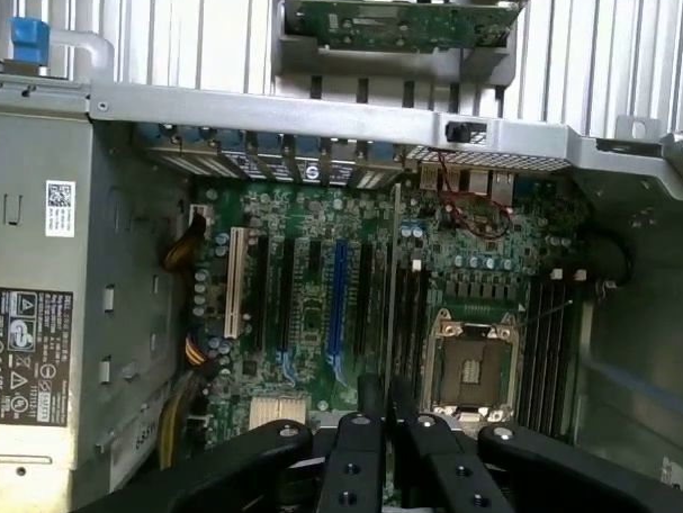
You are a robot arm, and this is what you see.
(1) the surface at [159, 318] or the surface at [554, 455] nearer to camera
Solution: the surface at [554, 455]
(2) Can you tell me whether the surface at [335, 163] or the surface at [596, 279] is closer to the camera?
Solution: The surface at [335, 163] is closest.
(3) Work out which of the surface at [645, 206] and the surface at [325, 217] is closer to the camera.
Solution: Closer: the surface at [645, 206]
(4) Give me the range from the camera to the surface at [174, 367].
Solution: Its depth is about 351 millimetres.
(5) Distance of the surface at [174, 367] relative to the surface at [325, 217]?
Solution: Straight line: 169 millimetres.
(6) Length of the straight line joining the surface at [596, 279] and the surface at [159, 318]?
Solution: roughly 340 millimetres
